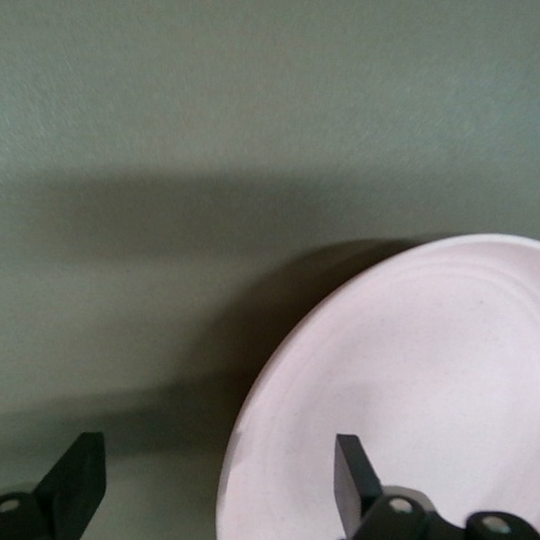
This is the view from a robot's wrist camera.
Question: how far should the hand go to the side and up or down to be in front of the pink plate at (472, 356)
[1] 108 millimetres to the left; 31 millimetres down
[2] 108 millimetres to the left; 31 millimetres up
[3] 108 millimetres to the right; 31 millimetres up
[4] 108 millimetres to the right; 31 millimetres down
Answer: [3]

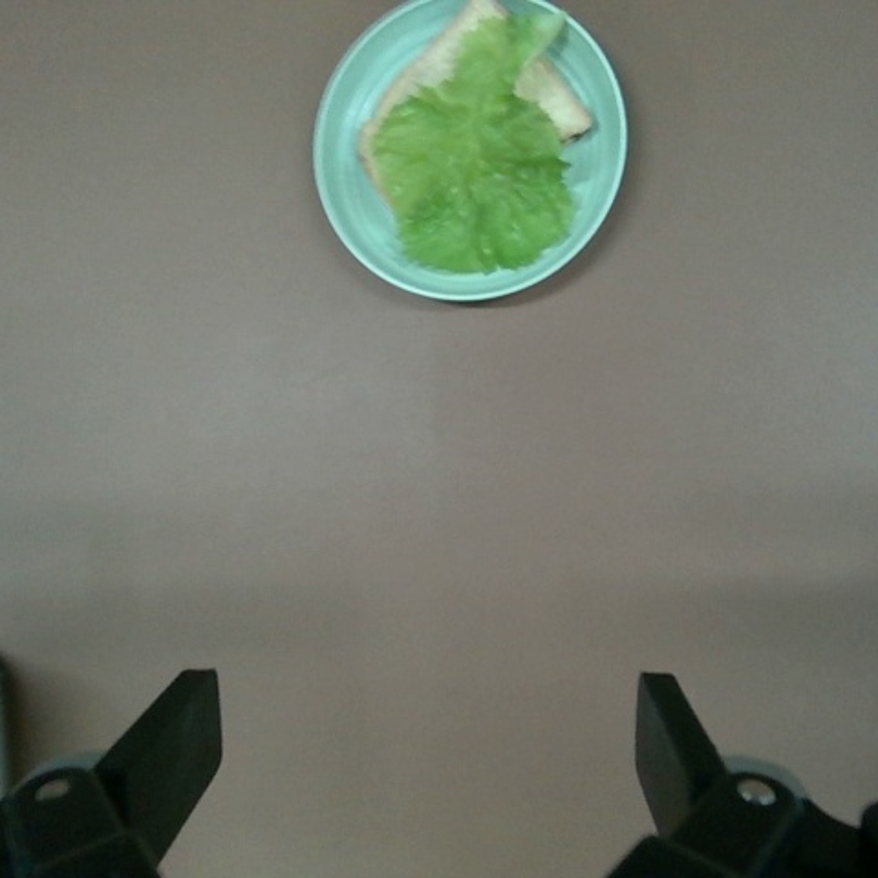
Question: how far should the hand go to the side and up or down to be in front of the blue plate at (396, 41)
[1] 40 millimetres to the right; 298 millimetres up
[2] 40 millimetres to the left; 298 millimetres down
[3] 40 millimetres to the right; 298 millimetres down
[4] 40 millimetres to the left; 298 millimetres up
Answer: [4]

